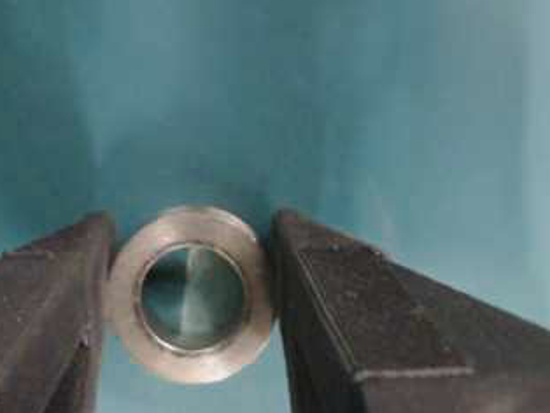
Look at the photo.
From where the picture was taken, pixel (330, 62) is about 13.5 cm away.
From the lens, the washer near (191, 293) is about 15.8 cm away.
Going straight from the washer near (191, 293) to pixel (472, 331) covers 6.9 cm.
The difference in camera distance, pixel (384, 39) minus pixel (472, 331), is 4.0 cm.
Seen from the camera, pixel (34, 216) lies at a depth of 13.5 cm.
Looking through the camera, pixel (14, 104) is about 13.3 cm away.
